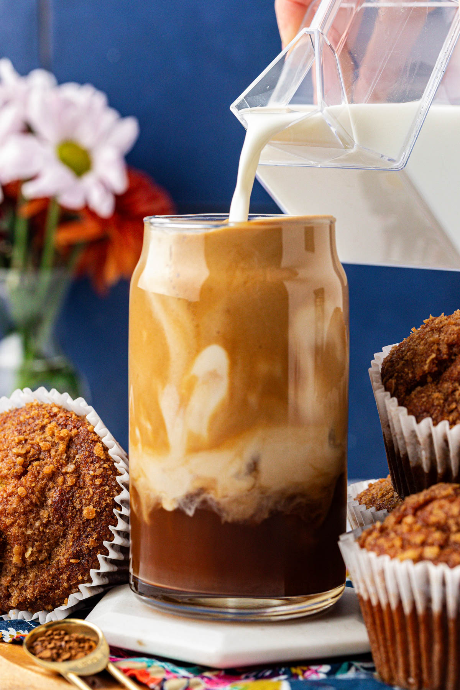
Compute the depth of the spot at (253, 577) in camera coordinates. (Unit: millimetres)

Roughly 427 millimeters

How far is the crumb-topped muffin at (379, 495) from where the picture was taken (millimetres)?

Roughly 487 millimeters

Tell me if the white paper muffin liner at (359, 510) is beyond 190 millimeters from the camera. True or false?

True

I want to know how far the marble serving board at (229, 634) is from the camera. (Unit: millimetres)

Roughly 418 millimeters

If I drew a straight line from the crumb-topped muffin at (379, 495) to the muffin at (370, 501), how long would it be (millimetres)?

Roughly 5 millimeters

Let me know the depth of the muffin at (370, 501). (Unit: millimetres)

Roughly 486 millimeters

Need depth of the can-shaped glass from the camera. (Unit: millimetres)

Roughly 419 millimeters

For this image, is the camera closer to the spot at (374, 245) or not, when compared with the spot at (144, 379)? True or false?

False

